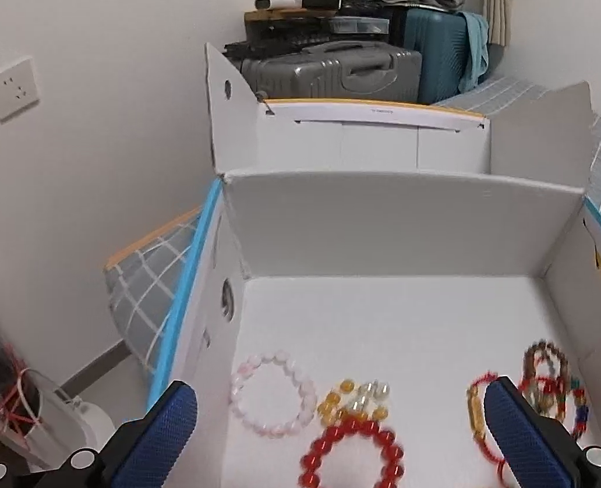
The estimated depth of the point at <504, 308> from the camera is 30.9 centimeters.
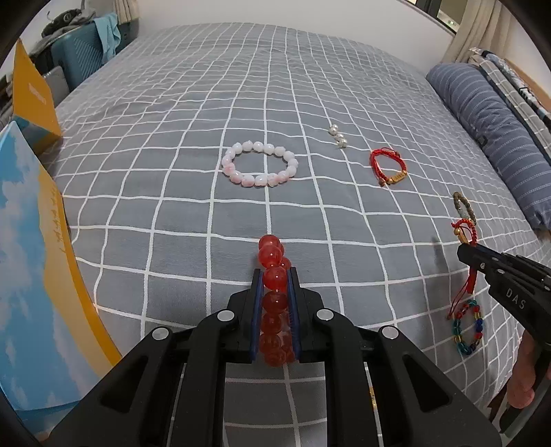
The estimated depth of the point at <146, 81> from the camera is 34.2 centimeters.
